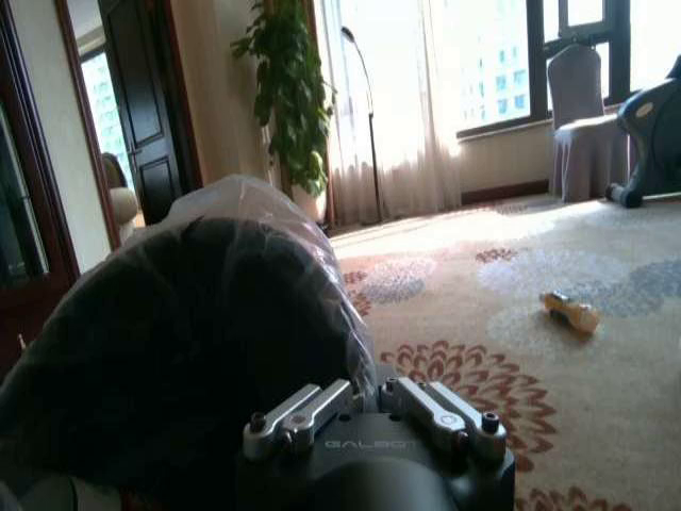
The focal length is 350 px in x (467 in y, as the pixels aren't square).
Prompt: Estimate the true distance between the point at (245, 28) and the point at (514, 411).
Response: 3.178m

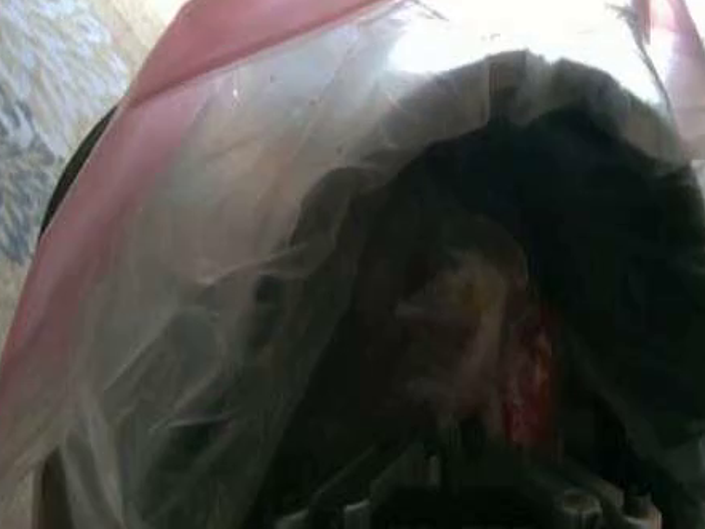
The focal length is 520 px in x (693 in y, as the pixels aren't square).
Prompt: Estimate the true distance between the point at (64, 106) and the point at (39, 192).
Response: 0.200m

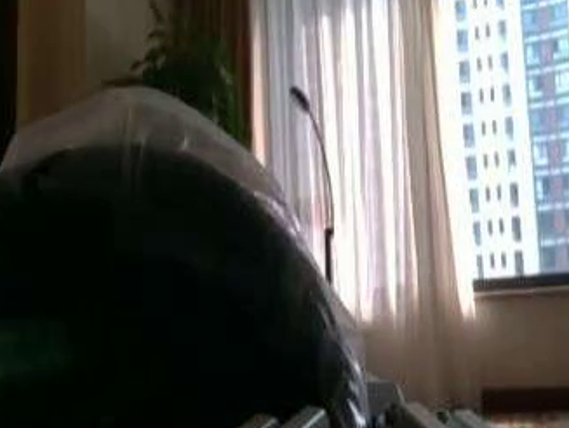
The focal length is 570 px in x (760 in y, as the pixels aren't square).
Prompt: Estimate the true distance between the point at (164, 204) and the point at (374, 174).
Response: 3.057m

